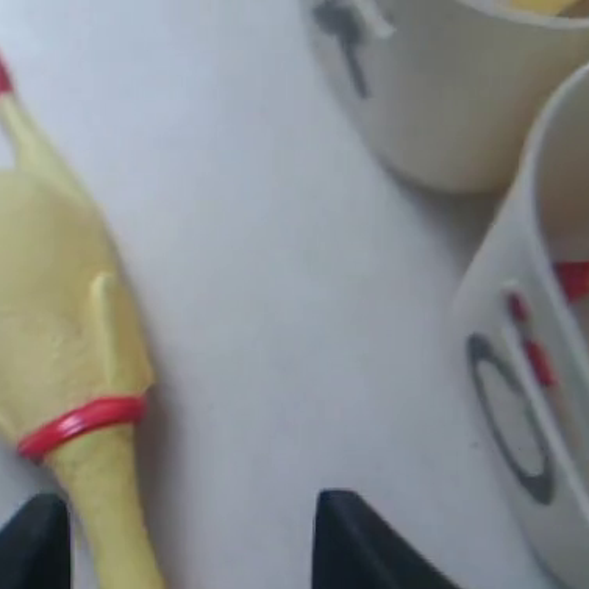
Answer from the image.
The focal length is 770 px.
Query: Measure how far the small rubber chicken at (25, 300) is from the gripper's fingertips. Tell me briefly.
Result: Straight-line range from the fingertips to the small rubber chicken at (25, 300): 192mm.
